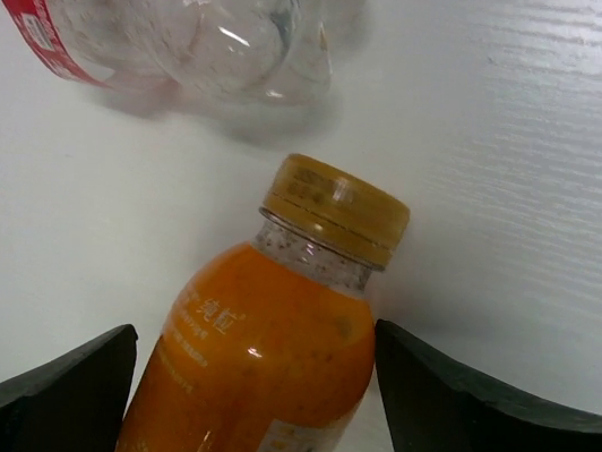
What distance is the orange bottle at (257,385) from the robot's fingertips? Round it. 5 centimeters.
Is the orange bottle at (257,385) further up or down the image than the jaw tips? Down.
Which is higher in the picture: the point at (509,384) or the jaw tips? The jaw tips.
